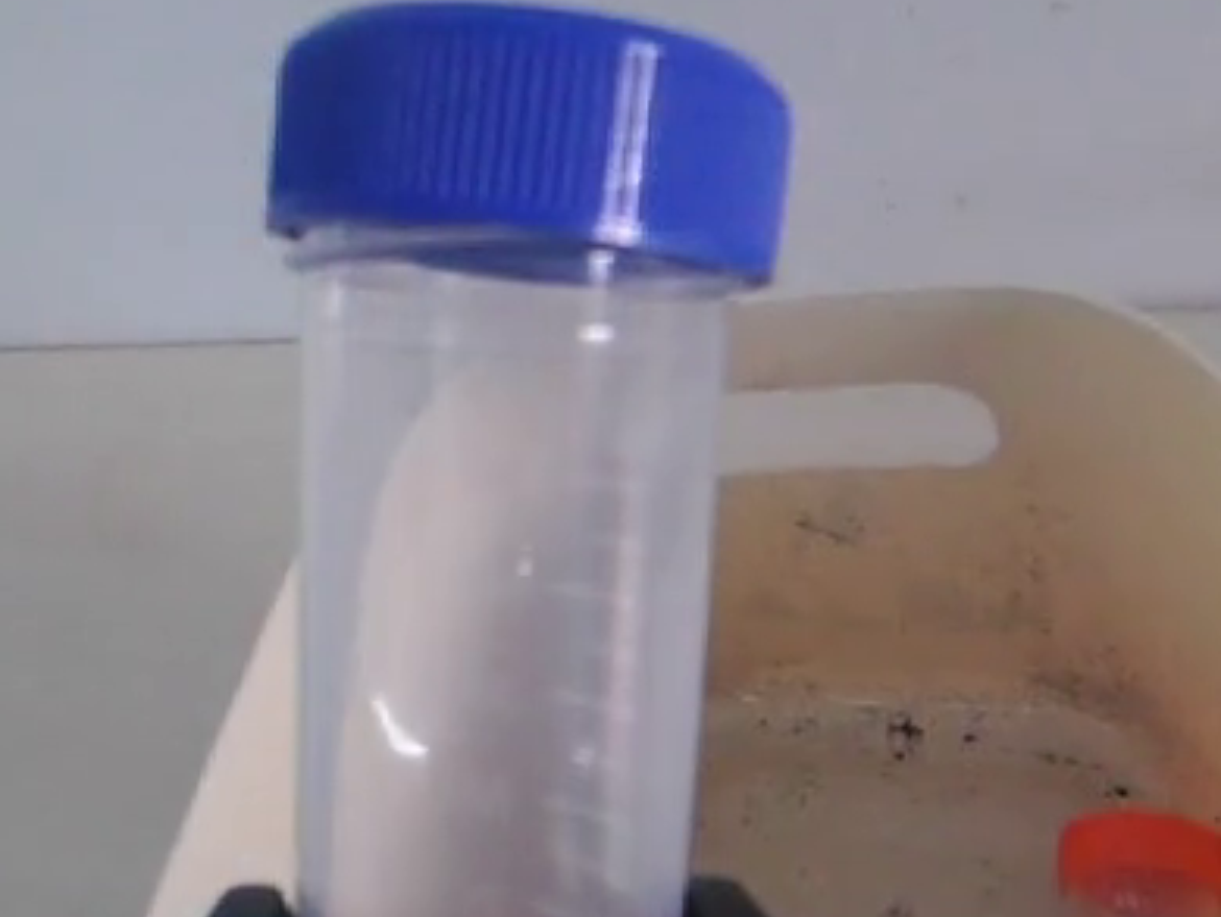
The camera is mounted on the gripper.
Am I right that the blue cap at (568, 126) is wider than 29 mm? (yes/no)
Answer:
No.
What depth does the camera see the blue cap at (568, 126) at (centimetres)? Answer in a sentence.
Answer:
The depth of the blue cap at (568, 126) is 8.7 cm.
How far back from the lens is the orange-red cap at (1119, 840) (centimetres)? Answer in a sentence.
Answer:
The orange-red cap at (1119, 840) appears at a camera distance of 34.3 cm.
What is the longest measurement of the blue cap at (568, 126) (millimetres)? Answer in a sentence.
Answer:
The true length of the blue cap at (568, 126), not its pixel size, is 31 mm.
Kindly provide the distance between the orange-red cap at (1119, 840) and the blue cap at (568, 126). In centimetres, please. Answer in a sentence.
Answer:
The direct distance between the orange-red cap at (1119, 840) and the blue cap at (568, 126) works out to 30.0 cm.
